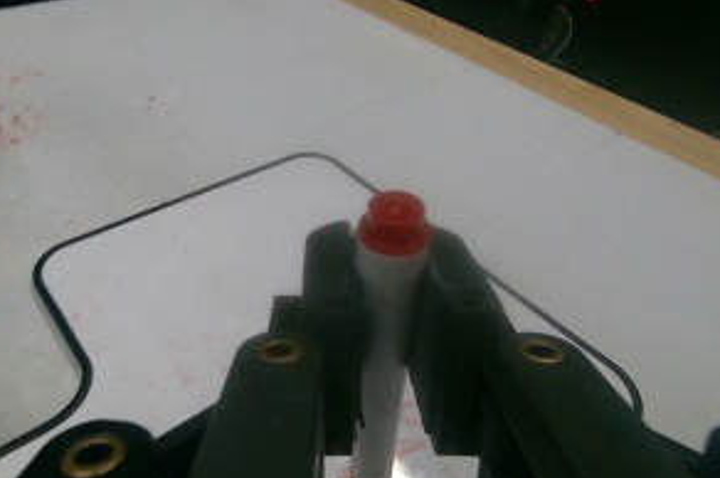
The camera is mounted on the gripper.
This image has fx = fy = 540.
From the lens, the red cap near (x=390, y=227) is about 8 cm away.
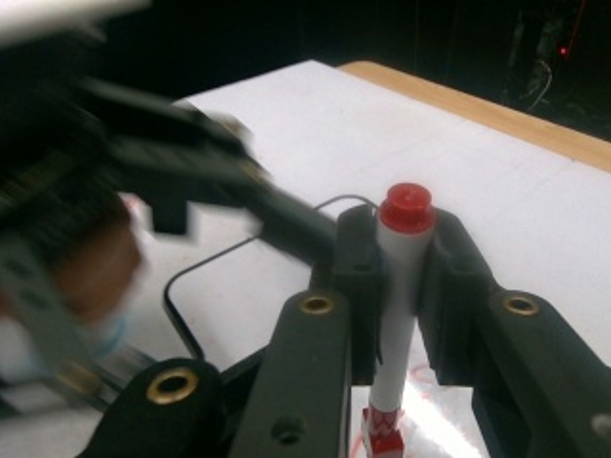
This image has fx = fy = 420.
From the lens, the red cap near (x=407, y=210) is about 8 cm away.
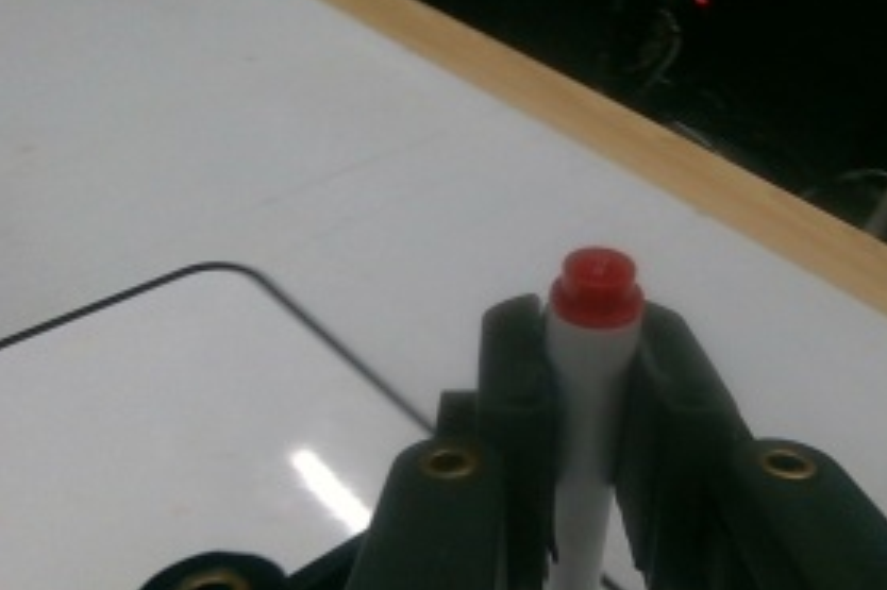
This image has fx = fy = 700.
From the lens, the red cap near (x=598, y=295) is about 9 cm away.
